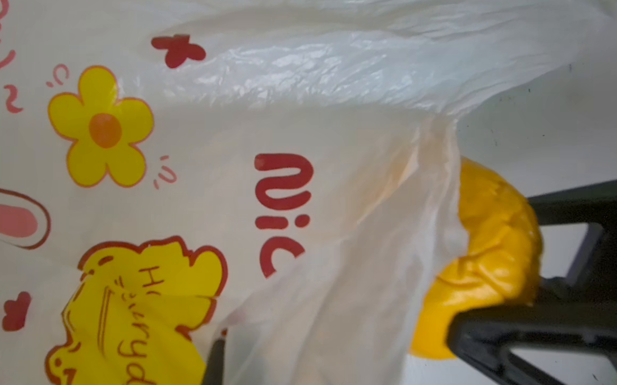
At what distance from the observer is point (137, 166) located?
152mm

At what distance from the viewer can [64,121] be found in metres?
0.143

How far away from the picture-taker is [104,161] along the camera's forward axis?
0.150 metres

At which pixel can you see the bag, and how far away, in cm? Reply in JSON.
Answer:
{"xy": [224, 89], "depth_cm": 15.0}

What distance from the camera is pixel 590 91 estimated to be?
0.463 metres

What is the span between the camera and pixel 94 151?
14.8cm

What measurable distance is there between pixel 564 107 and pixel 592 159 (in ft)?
0.204

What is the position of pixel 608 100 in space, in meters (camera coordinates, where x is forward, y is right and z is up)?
(0.475, 0.333, 0.103)

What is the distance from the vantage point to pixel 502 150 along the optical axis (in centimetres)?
40.3

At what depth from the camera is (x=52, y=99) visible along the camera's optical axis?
14.0 centimetres

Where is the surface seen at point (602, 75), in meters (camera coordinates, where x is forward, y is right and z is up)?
(0.474, 0.329, 0.130)

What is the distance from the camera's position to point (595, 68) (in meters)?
0.470
